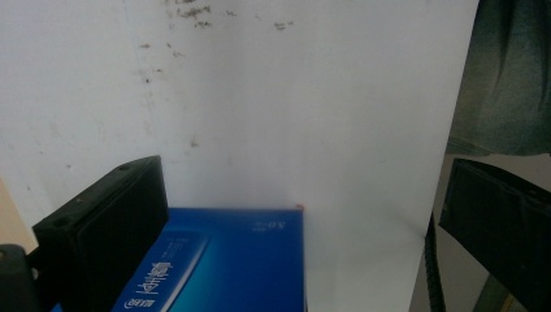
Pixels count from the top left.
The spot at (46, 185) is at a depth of 335 mm.
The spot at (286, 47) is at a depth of 253 mm.
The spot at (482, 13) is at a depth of 363 mm.
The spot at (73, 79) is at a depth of 279 mm.
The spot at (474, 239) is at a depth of 82 mm.
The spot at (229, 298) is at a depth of 216 mm.
